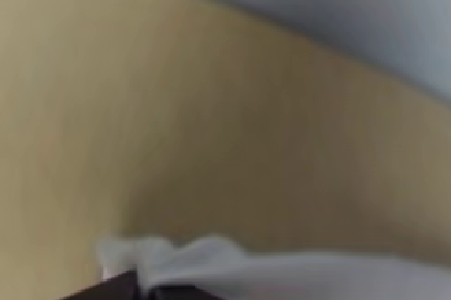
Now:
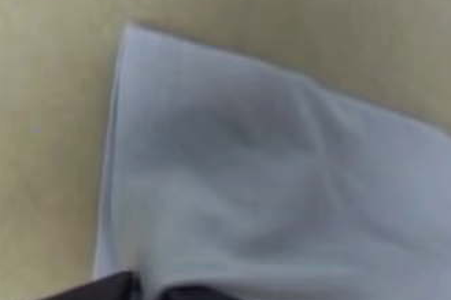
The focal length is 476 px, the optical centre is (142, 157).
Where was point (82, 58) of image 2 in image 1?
out of view
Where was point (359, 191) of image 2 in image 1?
out of view
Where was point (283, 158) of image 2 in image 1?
out of view
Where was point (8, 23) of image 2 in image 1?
out of view
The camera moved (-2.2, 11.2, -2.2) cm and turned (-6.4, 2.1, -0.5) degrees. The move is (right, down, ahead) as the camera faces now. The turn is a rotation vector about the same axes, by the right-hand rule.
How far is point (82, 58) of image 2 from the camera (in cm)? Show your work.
In image 1: out of view, so can't triangulate
Depth ≈ 15.9 cm
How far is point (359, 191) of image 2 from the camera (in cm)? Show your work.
In image 1: out of view, so can't triangulate
Depth ≈ 18.4 cm
